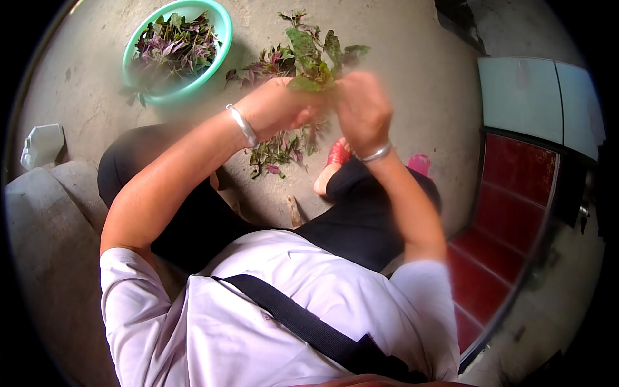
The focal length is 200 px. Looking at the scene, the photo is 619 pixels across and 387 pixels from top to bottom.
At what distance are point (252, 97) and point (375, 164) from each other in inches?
7.33

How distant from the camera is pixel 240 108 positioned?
184mm

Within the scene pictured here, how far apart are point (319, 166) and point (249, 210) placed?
30.5 centimetres

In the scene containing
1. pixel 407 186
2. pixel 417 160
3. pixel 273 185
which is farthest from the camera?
pixel 417 160

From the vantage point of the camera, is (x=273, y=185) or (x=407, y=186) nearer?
(x=407, y=186)

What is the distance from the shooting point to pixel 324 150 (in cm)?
71.9

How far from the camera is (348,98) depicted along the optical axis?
223mm

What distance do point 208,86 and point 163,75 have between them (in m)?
0.165

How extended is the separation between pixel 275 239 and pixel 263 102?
0.220 m

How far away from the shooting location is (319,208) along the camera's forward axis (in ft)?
2.507

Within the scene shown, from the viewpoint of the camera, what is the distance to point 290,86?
187 mm

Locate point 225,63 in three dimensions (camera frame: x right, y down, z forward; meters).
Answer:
(-0.266, -0.414, 0.503)

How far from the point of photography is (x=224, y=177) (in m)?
0.618

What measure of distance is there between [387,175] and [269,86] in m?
0.194

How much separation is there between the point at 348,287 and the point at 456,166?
126.4 centimetres

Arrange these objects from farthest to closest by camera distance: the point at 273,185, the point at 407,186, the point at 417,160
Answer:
the point at 417,160, the point at 273,185, the point at 407,186

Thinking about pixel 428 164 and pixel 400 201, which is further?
pixel 428 164

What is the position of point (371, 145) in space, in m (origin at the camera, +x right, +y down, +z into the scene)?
(0.083, -0.060, 0.248)

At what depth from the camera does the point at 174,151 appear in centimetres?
16.8

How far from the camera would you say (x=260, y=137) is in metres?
0.215

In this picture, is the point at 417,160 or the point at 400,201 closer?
the point at 400,201

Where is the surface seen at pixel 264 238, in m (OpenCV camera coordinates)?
(-0.074, 0.080, 0.326)

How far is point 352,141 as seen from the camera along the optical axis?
0.257 metres
